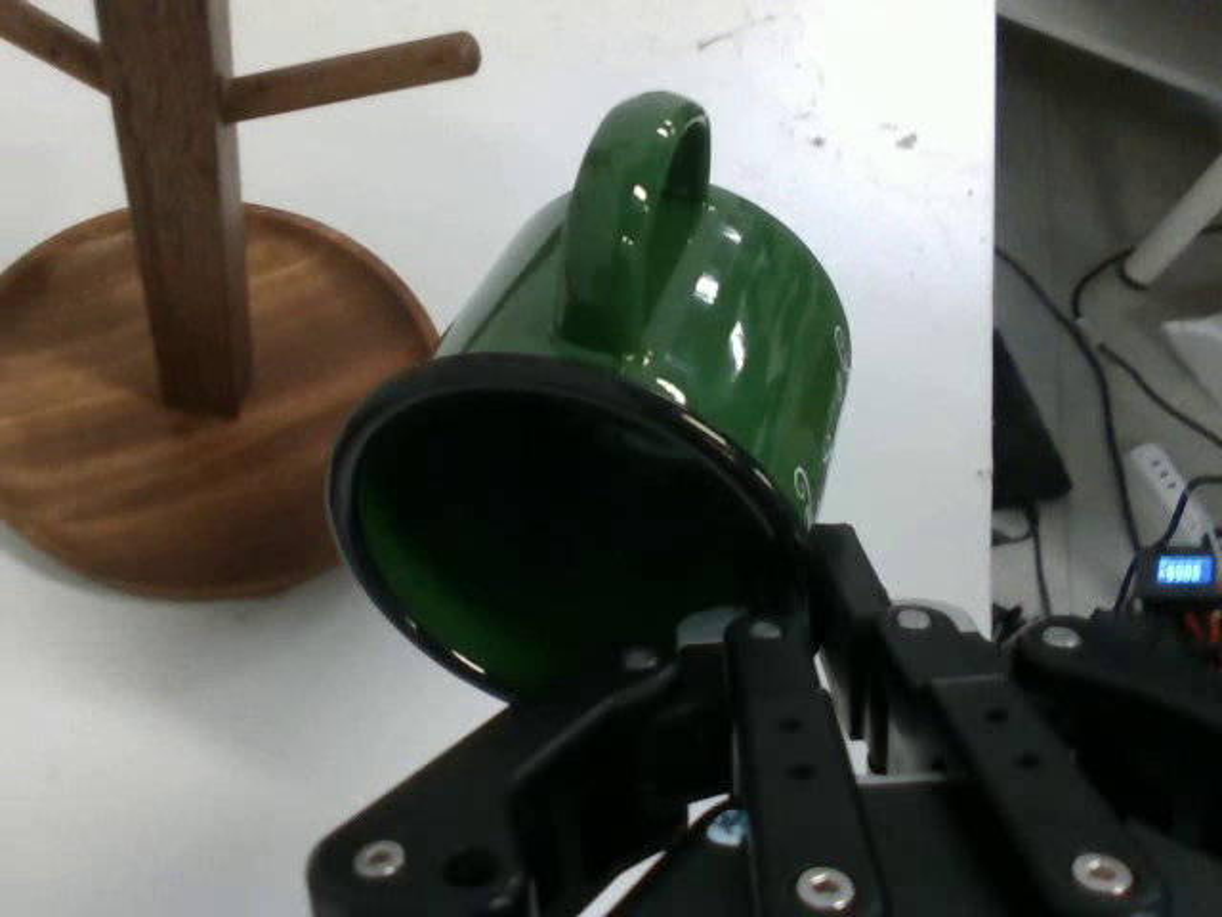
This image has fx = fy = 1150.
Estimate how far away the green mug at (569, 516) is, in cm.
22.0
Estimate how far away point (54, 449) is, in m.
0.351
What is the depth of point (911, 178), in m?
0.533
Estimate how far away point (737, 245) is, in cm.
20.6
